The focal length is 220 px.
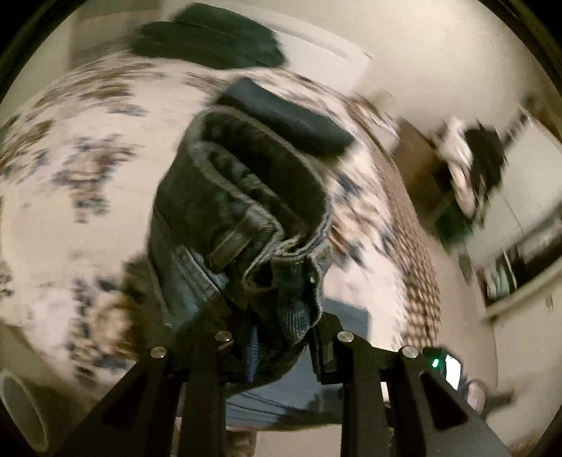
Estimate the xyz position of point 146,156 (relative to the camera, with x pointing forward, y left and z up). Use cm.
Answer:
(35.0, 27.7, 16.6)

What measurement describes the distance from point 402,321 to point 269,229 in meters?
0.39

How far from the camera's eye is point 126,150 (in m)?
0.34

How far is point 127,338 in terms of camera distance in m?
0.20

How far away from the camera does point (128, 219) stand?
11.12 inches

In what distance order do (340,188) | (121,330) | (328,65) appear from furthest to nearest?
(328,65), (340,188), (121,330)

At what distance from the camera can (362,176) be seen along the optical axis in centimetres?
58.2

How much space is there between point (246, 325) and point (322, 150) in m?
0.40

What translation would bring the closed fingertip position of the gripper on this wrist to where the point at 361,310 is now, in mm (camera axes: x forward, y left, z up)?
(203, -133, -88)

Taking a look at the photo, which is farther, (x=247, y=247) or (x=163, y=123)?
(x=163, y=123)

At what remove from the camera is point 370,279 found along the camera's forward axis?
0.37m

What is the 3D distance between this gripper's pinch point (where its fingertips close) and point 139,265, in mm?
239

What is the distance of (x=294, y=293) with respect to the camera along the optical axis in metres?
0.08

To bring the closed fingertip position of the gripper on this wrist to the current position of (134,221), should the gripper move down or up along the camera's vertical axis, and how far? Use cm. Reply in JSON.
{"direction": "up", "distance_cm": 6.1}

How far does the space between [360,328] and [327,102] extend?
3.767 feet

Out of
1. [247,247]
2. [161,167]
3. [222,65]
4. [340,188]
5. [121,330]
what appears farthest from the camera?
[222,65]

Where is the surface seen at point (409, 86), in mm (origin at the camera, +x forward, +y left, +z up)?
(1328, -1140, 1369)

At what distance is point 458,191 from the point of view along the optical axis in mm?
1227

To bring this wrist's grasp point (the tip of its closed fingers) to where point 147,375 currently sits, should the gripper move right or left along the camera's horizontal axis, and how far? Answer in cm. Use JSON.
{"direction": "left", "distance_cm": 4.7}

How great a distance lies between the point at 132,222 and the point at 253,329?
311mm

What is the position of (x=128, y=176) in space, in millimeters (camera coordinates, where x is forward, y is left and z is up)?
(315, 288, 115)

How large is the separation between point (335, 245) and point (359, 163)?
1.251 feet

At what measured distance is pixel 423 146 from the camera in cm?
144.0

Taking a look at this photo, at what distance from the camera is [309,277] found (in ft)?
0.26

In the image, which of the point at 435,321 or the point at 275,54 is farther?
the point at 275,54

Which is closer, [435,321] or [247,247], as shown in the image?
[247,247]

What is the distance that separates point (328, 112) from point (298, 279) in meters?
1.04
